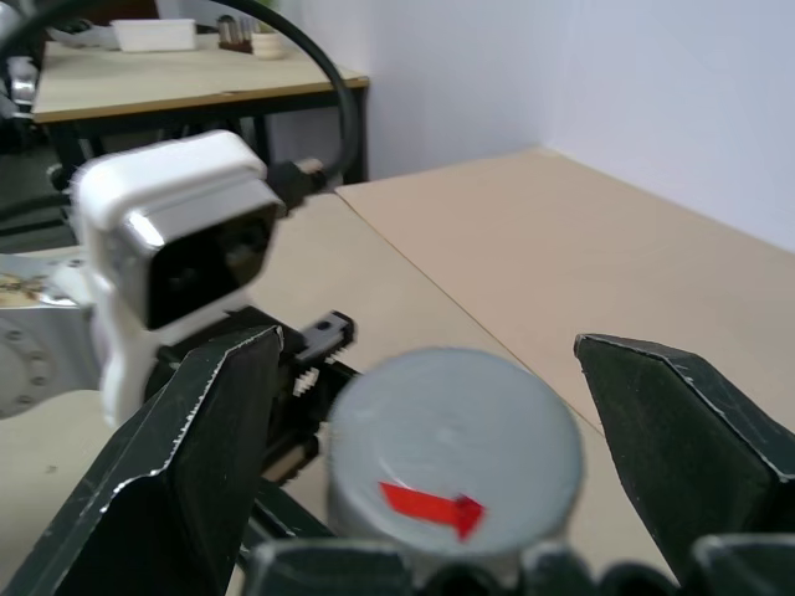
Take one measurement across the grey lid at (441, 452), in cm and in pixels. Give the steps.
True span ≈ 4.7 cm
Edge pixels: (329, 452), (580, 452)
Span in the image = 580 - 329 = 251 px
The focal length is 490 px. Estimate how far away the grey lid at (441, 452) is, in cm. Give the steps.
Distance from the camera = focal length × true span / span in the image = 490 × 4.7 / 251 = 9.2 cm
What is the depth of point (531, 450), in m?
0.090
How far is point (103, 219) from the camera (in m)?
0.119
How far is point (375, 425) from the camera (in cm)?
9.3
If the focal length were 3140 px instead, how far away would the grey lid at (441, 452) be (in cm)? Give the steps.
Distance from the camera = focal length × true span / span in the image = 3140 × 4.7 / 251 = 58.8 cm
